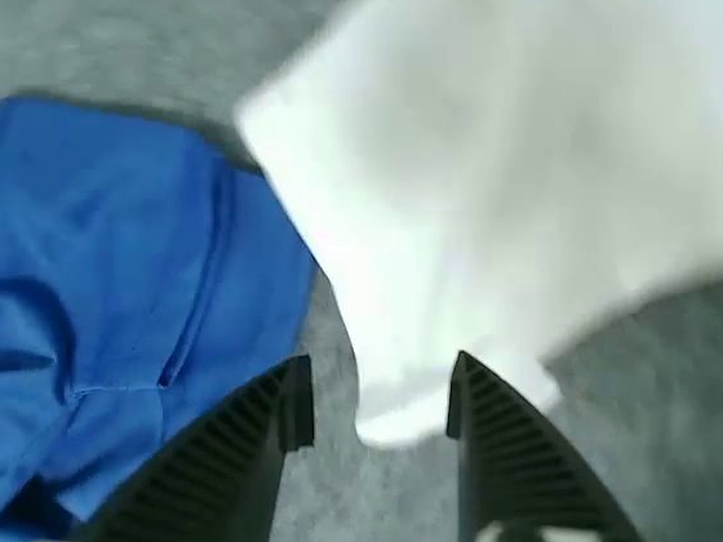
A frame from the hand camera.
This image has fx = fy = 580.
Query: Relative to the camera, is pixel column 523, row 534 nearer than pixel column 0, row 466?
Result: Yes
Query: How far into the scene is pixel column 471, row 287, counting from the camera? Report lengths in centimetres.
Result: 21.7 centimeters
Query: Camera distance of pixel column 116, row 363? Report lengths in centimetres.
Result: 24.1 centimeters
